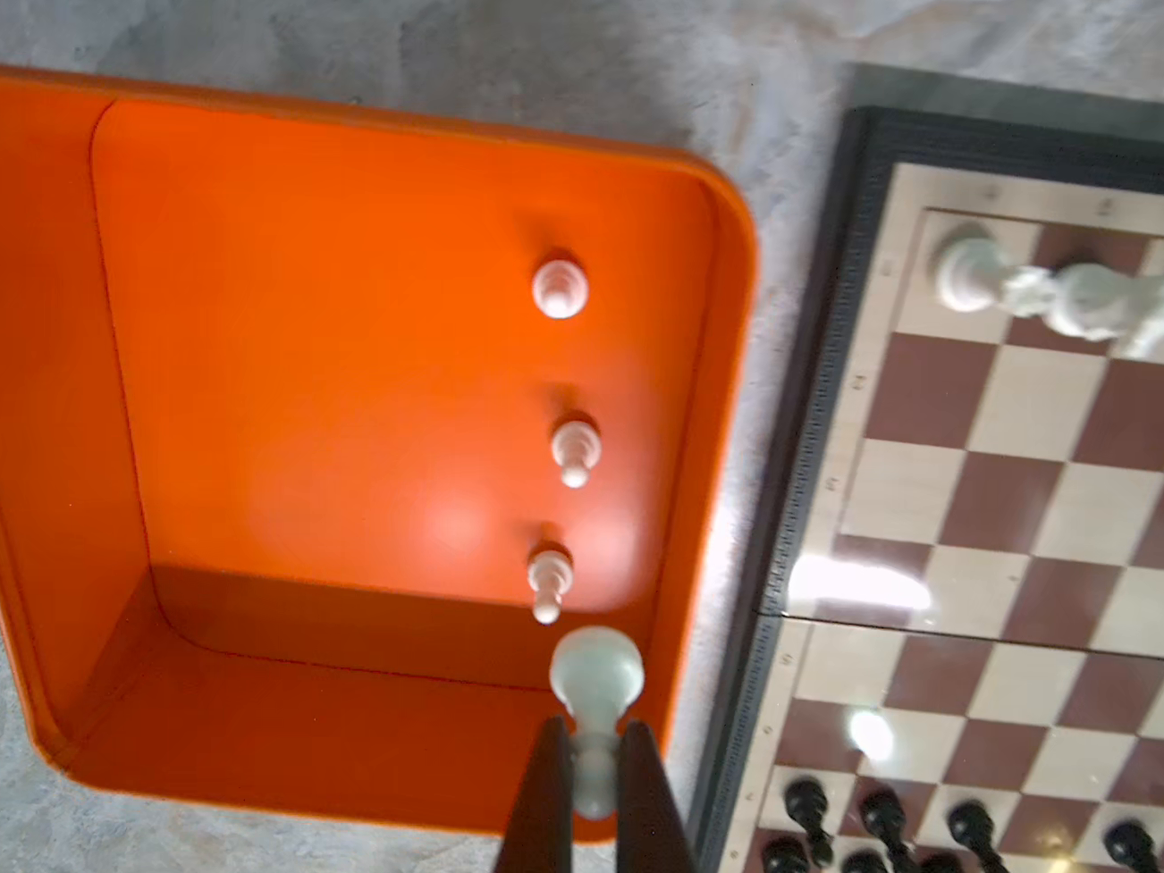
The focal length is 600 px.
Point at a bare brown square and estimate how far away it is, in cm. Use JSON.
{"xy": [1000, 500], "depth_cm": 18.5}
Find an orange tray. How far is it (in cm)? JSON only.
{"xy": [255, 373], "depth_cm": 19.3}
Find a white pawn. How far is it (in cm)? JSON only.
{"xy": [594, 660], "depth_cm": 9.8}
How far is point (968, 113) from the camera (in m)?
0.165
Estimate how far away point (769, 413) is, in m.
0.195
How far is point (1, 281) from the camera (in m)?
0.150
